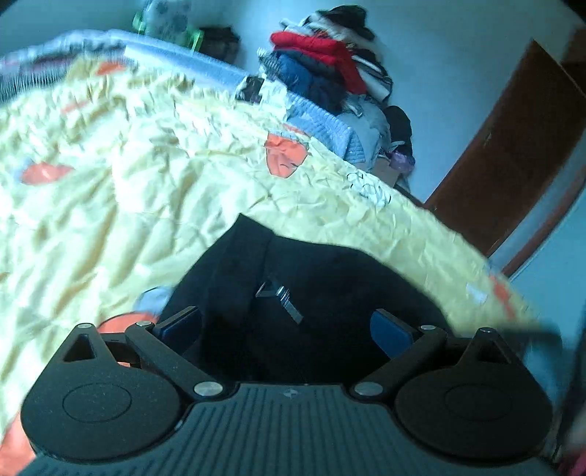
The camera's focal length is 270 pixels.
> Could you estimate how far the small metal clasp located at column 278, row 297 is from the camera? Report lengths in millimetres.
230 mm
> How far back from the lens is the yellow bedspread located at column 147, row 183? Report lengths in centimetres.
26.3 cm
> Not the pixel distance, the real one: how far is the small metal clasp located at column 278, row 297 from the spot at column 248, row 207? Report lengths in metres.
0.133 m
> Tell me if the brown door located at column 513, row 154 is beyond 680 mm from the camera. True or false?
true
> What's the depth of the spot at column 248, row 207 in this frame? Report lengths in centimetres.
32.0 cm
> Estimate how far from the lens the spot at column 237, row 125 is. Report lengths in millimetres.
476 mm
